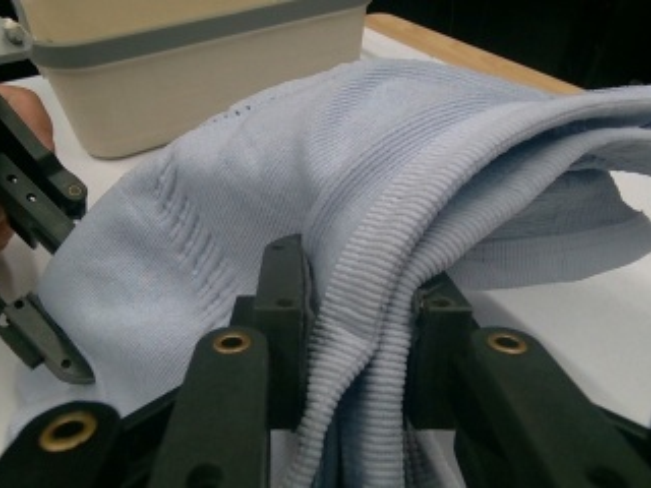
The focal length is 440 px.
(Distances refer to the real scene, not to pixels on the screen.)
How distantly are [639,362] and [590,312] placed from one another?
3.1 cm

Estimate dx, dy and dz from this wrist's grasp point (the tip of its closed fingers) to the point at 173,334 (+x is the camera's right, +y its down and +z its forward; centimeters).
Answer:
(-5.0, 2.1, 2.1)

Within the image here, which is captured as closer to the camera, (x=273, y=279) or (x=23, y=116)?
(x=273, y=279)

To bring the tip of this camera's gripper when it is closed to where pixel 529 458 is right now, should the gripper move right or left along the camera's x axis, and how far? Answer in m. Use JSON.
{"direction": "right", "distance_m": 0.019}

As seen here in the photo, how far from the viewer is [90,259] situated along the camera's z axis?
0.15 meters

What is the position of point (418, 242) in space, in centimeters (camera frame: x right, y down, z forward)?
(1.6, 0.0, 7.9)

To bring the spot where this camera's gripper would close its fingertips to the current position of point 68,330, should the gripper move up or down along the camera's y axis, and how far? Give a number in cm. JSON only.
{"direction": "down", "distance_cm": 2.4}

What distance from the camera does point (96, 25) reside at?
16.34 inches

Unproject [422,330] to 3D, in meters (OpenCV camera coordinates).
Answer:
(0.016, 0.014, 0.074)

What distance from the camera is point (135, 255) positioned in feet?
0.48

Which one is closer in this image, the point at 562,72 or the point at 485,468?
the point at 485,468

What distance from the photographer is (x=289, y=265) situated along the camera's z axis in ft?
0.28

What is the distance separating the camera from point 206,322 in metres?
0.13

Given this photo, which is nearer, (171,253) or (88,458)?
(88,458)

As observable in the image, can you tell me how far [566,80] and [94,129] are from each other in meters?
1.49

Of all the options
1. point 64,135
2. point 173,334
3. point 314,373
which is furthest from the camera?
point 64,135

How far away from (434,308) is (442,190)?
20 mm

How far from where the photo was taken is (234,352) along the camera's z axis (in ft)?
0.21

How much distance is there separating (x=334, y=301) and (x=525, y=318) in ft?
0.60

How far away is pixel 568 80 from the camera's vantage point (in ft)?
4.58

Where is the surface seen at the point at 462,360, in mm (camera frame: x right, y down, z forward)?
(21, 18, 70)

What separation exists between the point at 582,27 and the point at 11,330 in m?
1.56

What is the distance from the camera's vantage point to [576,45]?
4.357ft

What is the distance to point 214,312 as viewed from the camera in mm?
132

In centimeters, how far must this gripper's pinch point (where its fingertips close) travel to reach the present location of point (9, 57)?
12.0

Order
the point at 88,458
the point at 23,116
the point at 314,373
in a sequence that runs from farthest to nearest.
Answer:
the point at 23,116
the point at 314,373
the point at 88,458

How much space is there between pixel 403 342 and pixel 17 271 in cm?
25.5
